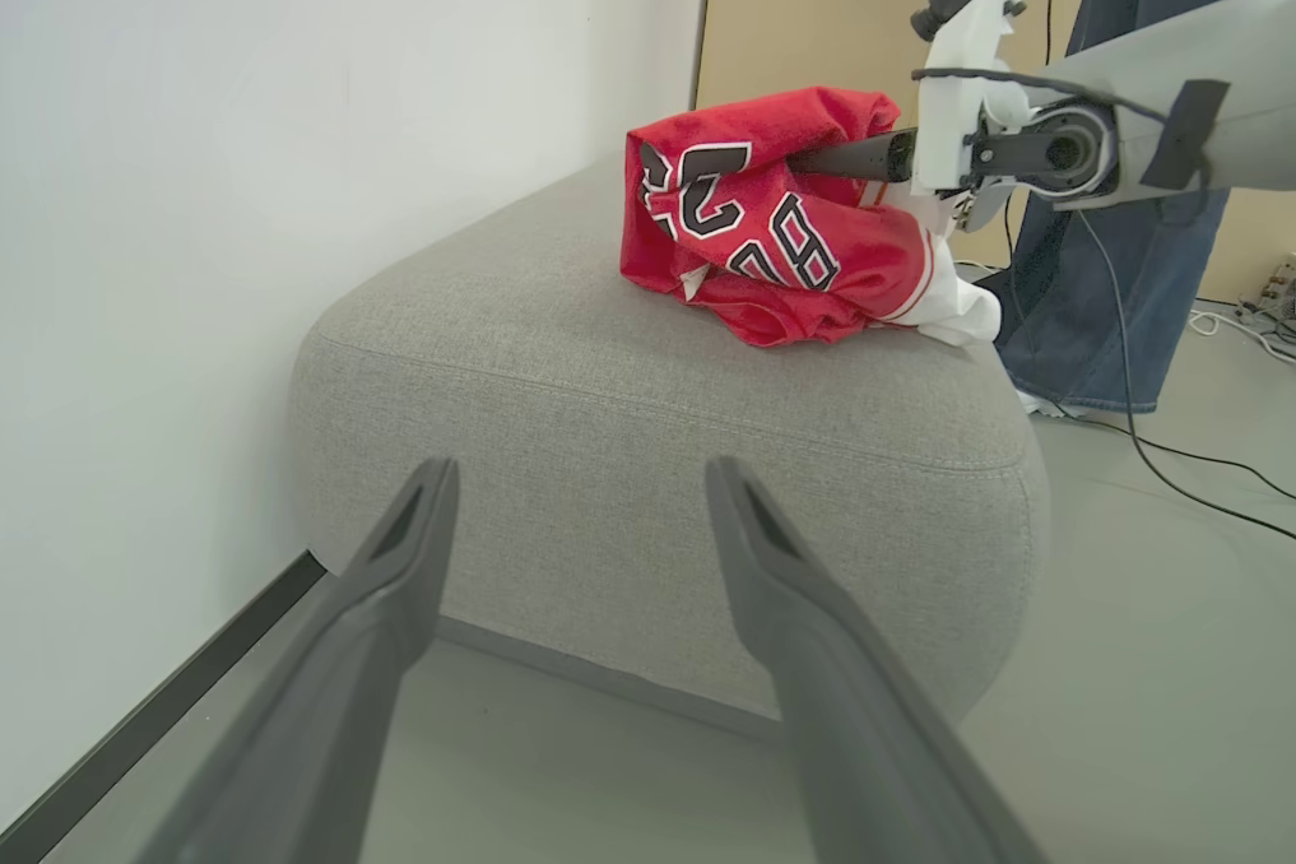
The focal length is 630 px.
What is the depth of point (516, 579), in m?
0.444
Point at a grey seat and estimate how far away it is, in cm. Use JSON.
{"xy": [672, 455], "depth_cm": 38.5}
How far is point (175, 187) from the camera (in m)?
0.430
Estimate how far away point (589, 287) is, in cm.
47.0
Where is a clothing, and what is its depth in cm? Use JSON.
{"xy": [775, 235], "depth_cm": 35.8}
